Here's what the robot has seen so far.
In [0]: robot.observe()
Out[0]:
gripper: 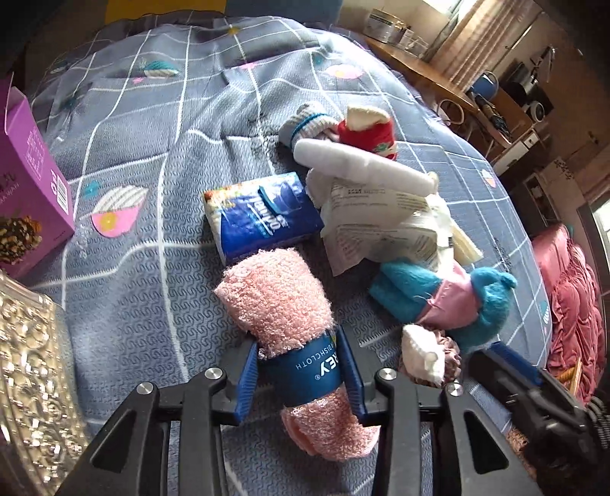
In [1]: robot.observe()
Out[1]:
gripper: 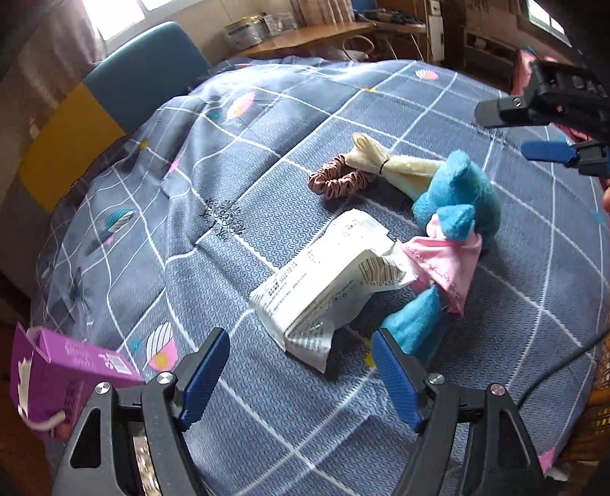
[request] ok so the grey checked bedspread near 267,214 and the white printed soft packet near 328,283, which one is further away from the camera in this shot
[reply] The grey checked bedspread
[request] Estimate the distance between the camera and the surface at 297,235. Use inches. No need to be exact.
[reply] Around 8 inches
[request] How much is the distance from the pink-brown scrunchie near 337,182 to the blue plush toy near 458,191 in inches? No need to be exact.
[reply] Around 4 inches
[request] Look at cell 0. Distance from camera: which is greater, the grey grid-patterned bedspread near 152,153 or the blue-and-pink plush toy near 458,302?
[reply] The grey grid-patterned bedspread
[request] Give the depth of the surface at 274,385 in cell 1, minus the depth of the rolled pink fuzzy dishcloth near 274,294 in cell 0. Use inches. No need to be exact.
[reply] 2 inches
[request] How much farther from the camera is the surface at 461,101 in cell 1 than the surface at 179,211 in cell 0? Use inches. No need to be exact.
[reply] 3 inches
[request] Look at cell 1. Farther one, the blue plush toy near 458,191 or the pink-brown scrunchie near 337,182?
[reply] The pink-brown scrunchie
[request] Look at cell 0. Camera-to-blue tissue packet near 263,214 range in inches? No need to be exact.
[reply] Around 6 inches
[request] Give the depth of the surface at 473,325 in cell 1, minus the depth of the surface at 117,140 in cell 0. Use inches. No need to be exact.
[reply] -1 inch
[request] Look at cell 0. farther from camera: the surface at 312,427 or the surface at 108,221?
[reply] The surface at 108,221
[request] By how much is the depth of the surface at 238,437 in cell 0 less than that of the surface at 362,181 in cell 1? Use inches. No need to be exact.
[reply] 4 inches
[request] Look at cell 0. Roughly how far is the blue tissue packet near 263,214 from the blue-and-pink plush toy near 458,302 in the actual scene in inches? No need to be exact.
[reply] Around 6 inches
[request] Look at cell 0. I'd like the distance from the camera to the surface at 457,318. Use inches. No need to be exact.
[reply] Around 6 inches
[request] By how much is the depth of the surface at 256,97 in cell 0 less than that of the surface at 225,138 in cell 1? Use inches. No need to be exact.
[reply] 3 inches
